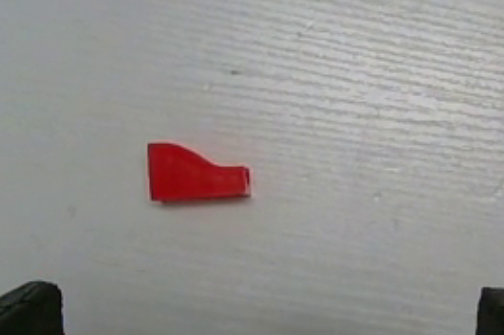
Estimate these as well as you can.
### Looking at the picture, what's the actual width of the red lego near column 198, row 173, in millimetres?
16

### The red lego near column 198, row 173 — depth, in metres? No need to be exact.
0.25

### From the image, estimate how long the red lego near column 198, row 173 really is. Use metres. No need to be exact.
0.03

